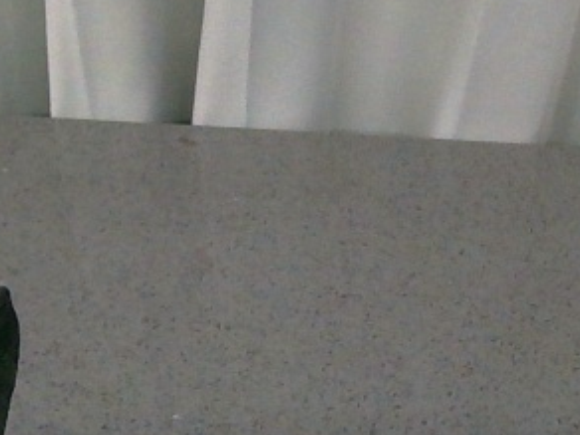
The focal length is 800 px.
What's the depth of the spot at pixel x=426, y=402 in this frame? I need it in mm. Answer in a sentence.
From where the picture was taken, the spot at pixel x=426, y=402 is about 437 mm away.
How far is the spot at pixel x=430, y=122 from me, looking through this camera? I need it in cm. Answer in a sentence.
The camera is separated from the spot at pixel x=430, y=122 by 67.6 cm.
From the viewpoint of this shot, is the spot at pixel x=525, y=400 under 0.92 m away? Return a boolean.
True
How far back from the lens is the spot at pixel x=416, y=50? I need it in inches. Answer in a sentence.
In camera coordinates, the spot at pixel x=416, y=50 has a depth of 25.2 in.
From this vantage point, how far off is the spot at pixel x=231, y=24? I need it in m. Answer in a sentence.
Looking through the camera, the spot at pixel x=231, y=24 is about 0.600 m away.
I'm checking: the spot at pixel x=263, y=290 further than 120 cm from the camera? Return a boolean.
False
